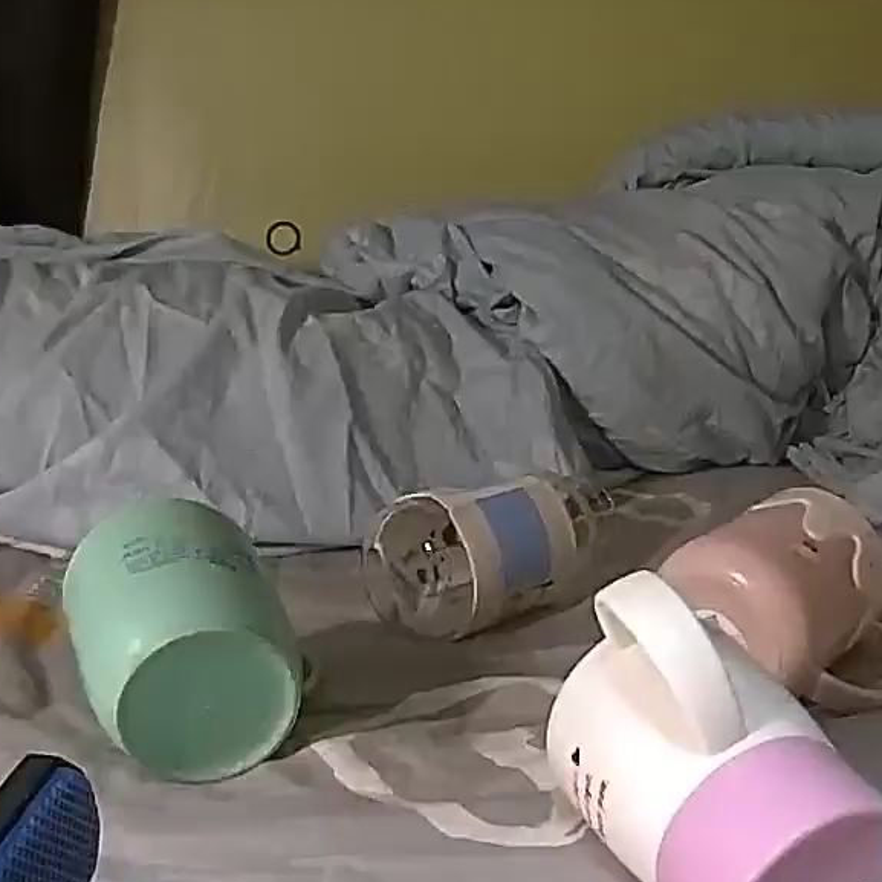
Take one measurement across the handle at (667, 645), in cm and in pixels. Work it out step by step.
Physical span ≈ 5.6 cm
Edge pixels: (612, 582), (744, 733)
Span in the image = √((744 - 612)² + (733 - 582)²) = 201 px
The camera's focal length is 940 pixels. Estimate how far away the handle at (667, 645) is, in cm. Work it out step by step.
Distance from the camera = focal length × physical span / span in the image = 940 × 5.6 / 201 = 26.2 cm
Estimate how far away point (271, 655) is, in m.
0.330
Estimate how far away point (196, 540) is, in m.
0.353
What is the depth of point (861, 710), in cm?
36.6
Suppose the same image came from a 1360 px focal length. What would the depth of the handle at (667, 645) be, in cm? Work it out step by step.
Distance from the camera = focal length × physical span / span in the image = 1360 × 5.6 / 201 = 37.9 cm
